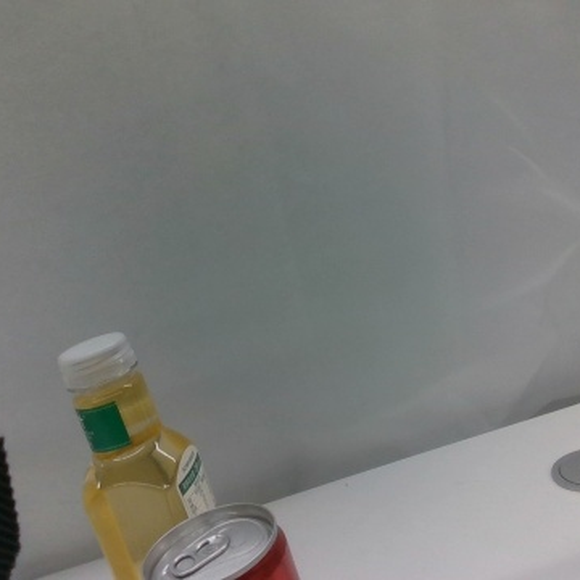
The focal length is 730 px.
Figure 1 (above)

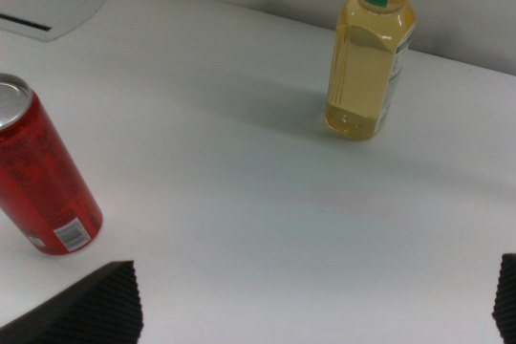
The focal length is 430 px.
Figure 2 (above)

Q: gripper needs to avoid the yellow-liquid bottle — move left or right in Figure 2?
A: left
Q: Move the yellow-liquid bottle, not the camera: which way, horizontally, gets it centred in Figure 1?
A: right
